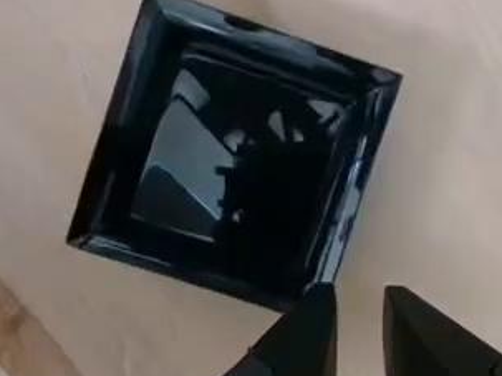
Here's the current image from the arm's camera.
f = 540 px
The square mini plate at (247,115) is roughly 6 centimetres across.
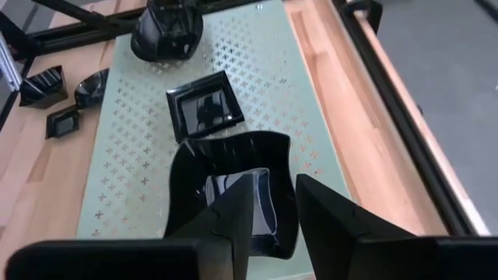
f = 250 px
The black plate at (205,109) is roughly 6 centimetres across.
